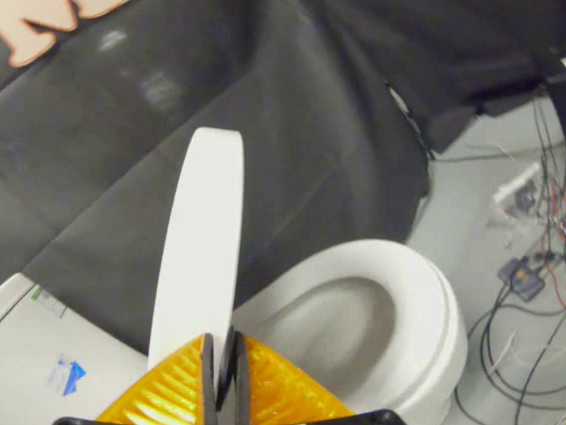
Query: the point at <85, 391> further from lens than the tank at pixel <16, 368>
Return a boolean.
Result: true
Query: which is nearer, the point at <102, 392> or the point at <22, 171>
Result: The point at <102, 392> is the nearer one.
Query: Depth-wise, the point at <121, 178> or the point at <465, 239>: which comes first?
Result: Looks like the point at <121, 178>.
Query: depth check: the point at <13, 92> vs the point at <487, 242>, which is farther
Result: The farther one is the point at <487, 242>.
